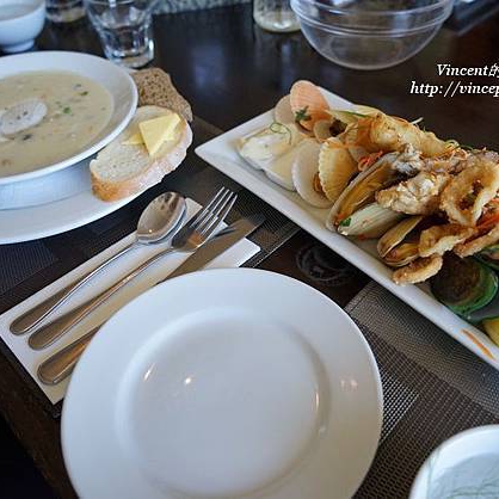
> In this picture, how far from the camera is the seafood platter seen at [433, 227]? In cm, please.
47.4 centimeters.
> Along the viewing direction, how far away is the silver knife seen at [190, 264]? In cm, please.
50.9 centimeters.
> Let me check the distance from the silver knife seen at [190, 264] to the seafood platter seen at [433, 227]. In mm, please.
180 millimeters.
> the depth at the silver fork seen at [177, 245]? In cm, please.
52.6 centimeters.
